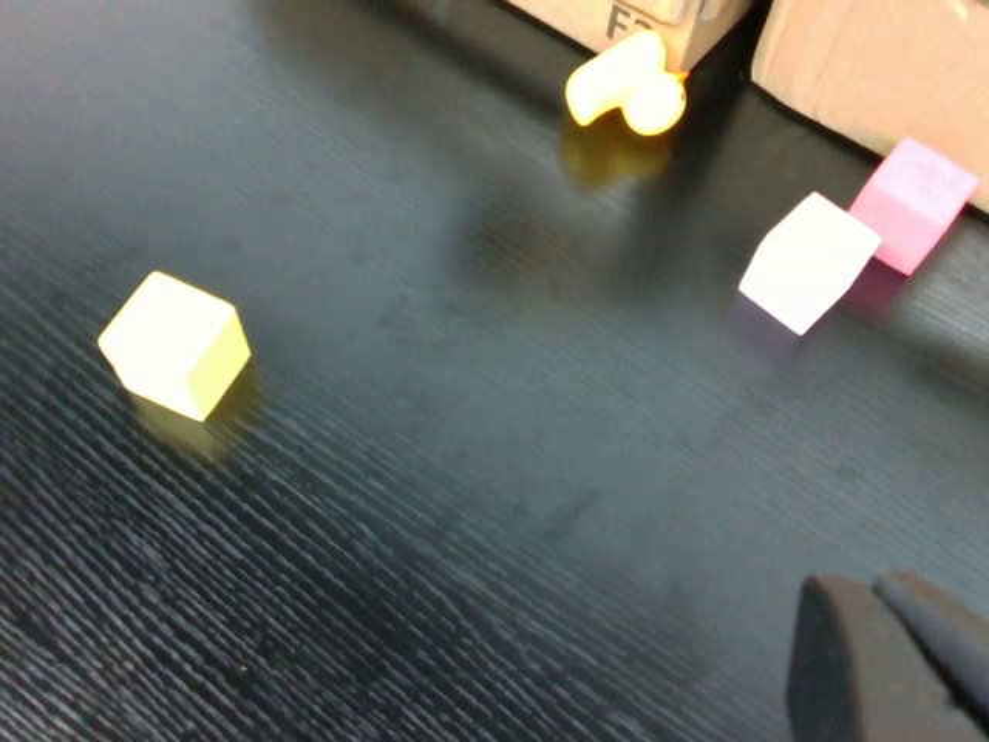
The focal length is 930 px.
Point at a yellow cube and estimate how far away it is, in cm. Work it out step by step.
Location: (173, 343)
Opposite edges: (122, 305), (231, 384)
Apparent span = √((231 − 122)² + (384 − 305)²) = 135 px
Physical span ≈ 4.9 cm
Depth = focal length × physical span / apparent span = 930 × 4.9 / 135 = 33.8 cm
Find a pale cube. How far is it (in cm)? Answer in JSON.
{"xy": [807, 263], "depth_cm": 37.6}
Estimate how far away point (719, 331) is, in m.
0.40
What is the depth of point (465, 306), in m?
0.40
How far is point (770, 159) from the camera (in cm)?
44.8
